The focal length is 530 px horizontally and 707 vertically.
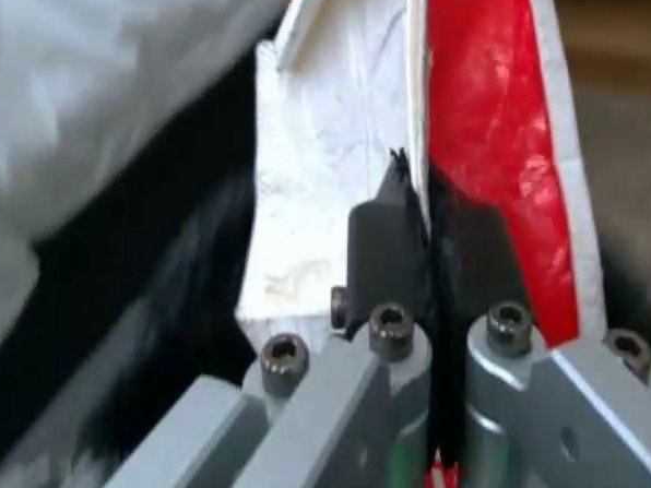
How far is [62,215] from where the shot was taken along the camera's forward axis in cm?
56.6

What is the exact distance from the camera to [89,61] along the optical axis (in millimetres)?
535

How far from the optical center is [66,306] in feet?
2.039

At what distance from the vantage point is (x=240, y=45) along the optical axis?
0.660 meters

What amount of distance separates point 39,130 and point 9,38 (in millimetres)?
65

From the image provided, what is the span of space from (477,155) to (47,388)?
613mm

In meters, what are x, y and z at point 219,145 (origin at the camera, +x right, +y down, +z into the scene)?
(-0.135, -0.096, 0.693)

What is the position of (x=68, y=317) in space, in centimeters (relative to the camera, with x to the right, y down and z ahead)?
(-28.6, 6.0, 62.7)

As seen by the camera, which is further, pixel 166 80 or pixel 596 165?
pixel 596 165

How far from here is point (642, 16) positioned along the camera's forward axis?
79.3 cm

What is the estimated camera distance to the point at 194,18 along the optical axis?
603 millimetres

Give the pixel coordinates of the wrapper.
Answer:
(486, 83)

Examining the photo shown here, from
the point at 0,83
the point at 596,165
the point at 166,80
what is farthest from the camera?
the point at 596,165

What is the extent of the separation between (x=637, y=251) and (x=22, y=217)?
69.1 centimetres

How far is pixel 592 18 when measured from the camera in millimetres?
842

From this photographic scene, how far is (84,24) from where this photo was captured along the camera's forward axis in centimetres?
52.7

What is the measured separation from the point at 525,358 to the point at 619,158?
2.539 ft

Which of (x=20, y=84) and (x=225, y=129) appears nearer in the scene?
(x=20, y=84)
